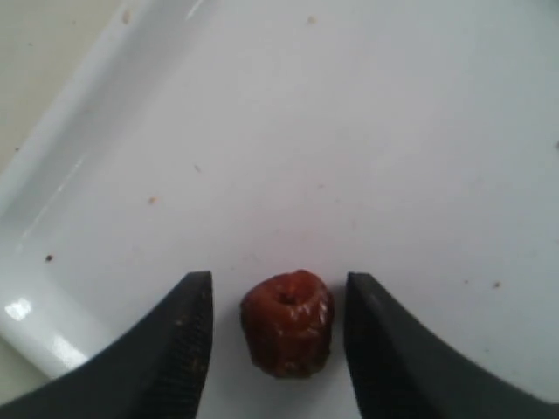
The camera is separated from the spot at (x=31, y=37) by 131 mm.
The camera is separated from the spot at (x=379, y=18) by 117 mm.
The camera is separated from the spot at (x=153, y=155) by 129 mm.
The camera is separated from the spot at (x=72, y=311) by 139 mm.
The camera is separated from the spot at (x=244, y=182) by 127 mm.
